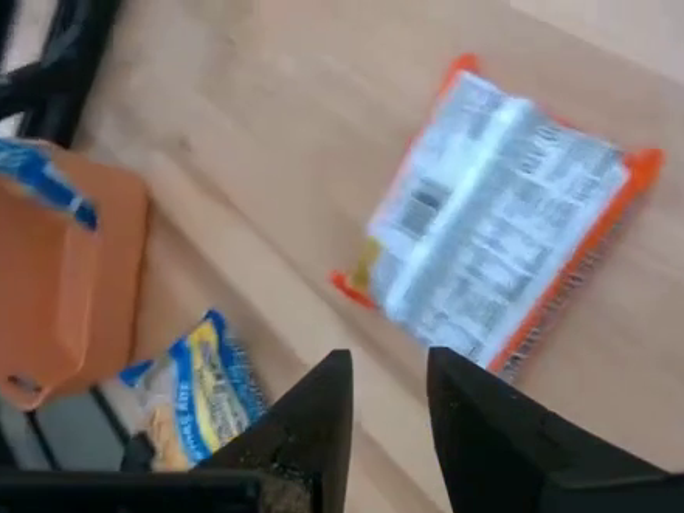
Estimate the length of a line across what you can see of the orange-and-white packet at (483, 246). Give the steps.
Actual size ≈ 11.6 cm
Opposite edges: (428, 344), (555, 120)
Size in the image = √((555 − 428)² + (344 − 120)²) = 257 px
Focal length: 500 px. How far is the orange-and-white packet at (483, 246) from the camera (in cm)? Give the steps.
Depth = focal length × actual size ÷ size in the image = 500 × 11.6 ÷ 257 = 22.6 cm
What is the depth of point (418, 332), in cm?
25.0
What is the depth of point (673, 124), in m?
0.21
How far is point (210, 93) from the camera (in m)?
0.38
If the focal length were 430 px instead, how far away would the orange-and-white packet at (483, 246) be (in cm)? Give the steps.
Depth = focal length × actual size ÷ size in the image = 430 × 11.6 ÷ 257 = 19.4 cm
